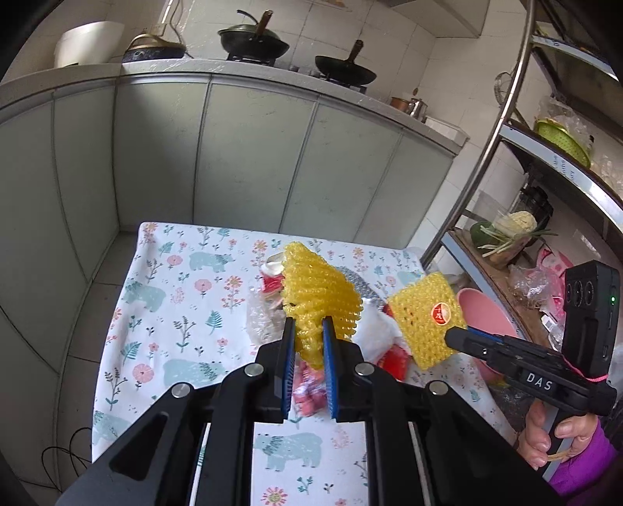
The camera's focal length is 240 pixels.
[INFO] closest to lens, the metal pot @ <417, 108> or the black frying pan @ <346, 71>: black frying pan
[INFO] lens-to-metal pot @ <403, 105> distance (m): 1.09
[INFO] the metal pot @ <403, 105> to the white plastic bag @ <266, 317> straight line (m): 1.41
